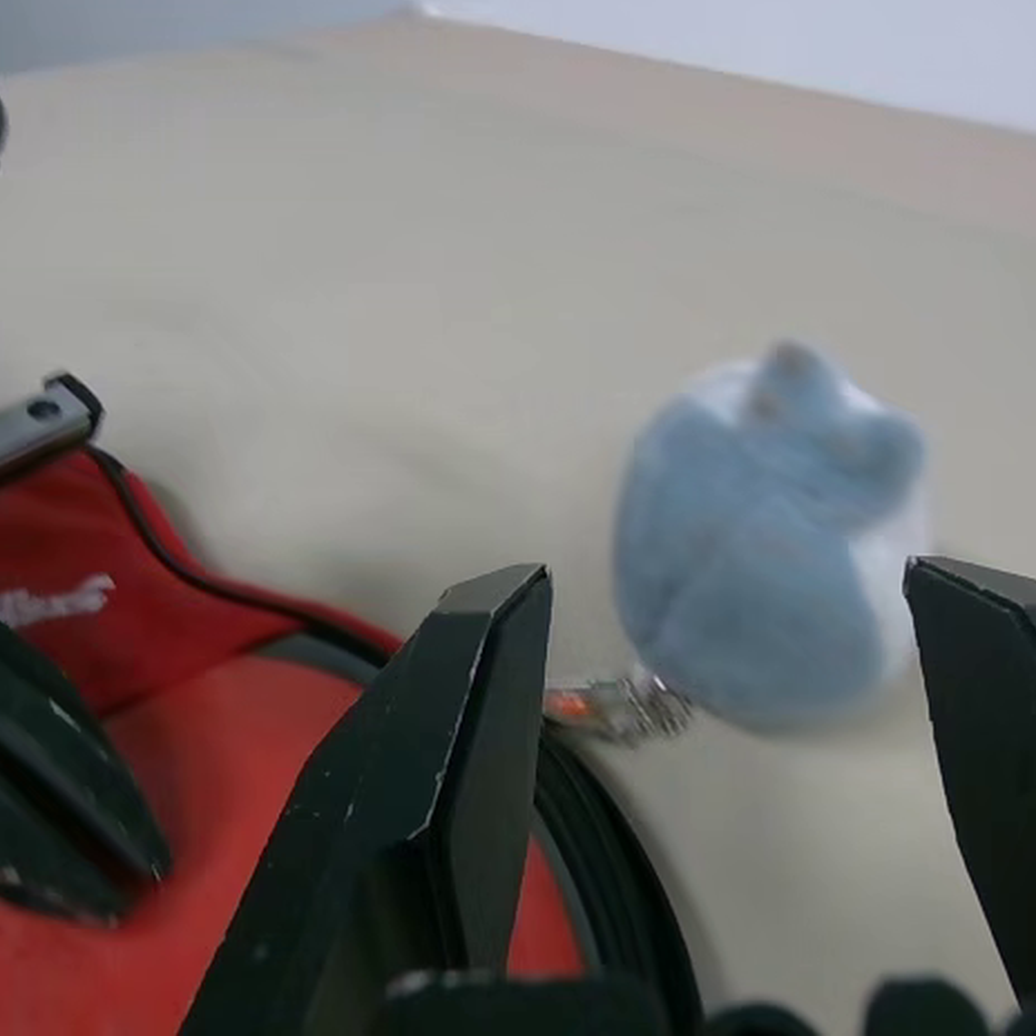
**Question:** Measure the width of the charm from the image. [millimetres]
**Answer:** approx. 64 millimetres

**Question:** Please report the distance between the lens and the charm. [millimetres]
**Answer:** approx. 171 millimetres

